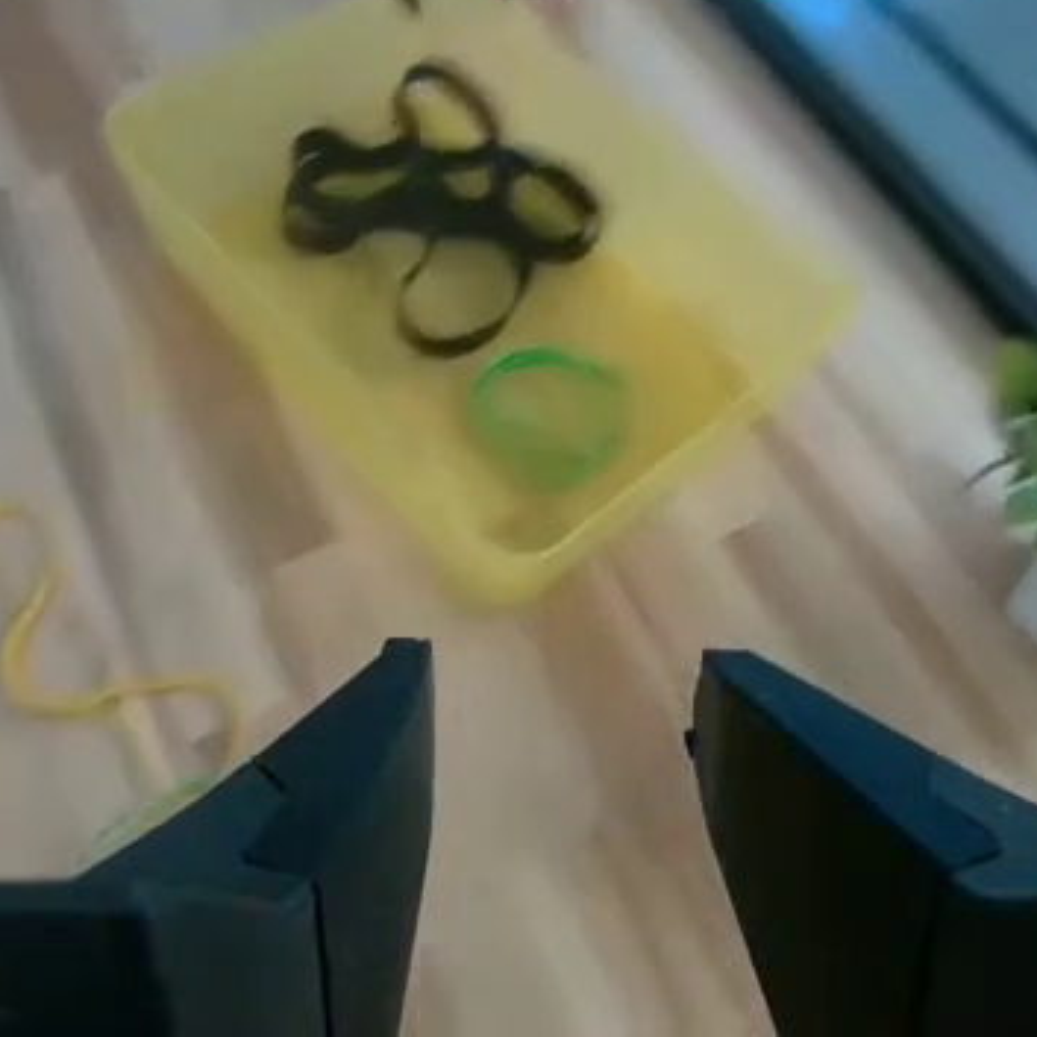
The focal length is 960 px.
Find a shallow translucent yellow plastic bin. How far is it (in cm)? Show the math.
Location: (706, 301)
Opposite edges: (288, 401), (617, 94)
Apparent size = √((617 - 288)² + (401 - 94)²) = 450 px
Real size ≈ 19.5 cm
Distance from the camera = focal length · real size / apparent size = 960 · 19.5 / 450 = 41.6 cm
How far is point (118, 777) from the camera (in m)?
0.317
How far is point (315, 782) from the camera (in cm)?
7.1
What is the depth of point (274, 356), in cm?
37.5
